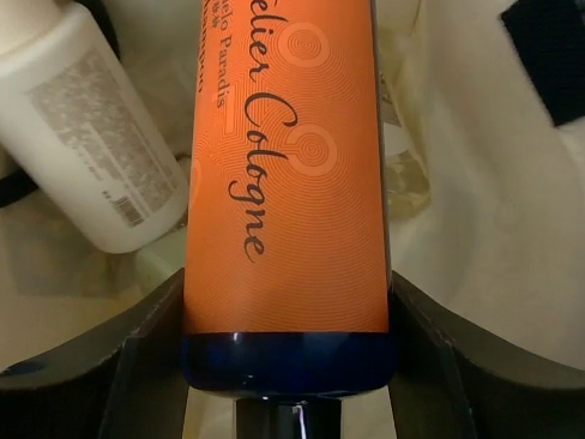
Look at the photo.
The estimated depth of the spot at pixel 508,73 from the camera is 16.4 cm.
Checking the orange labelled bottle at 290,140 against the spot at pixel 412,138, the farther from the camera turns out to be the spot at pixel 412,138.
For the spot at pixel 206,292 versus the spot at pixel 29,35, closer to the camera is the spot at pixel 206,292.
